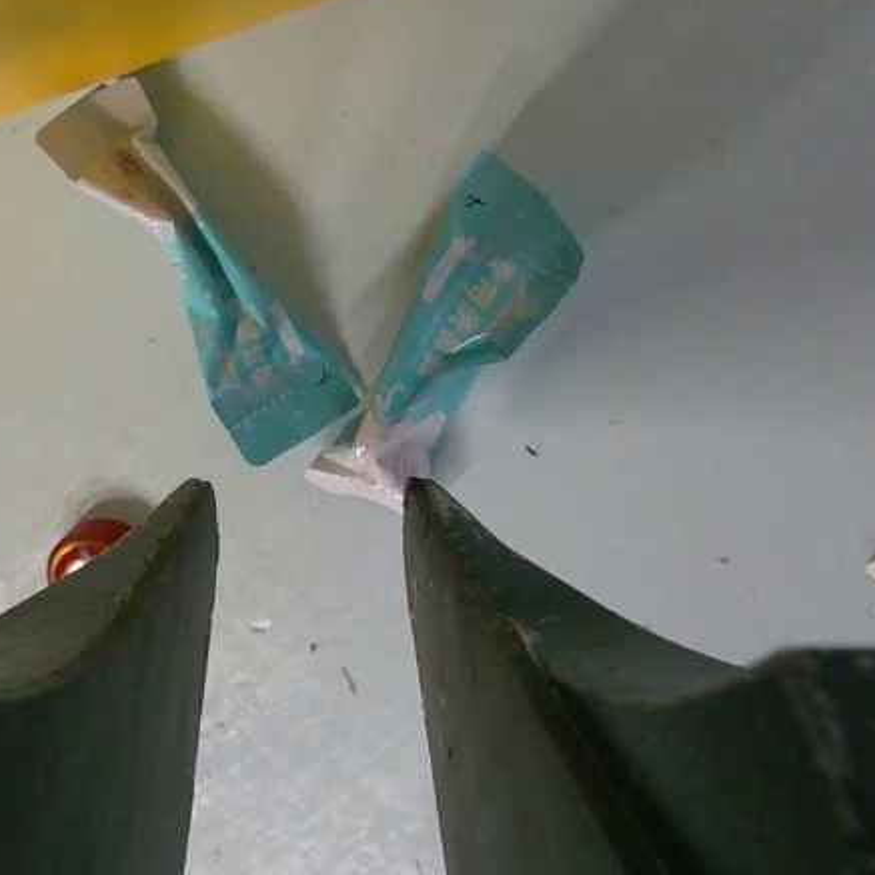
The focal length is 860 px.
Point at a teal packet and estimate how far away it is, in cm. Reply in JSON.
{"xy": [277, 383], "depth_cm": 16.0}
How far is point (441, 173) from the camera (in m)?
0.148
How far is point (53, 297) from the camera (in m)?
0.174
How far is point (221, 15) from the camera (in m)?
0.144
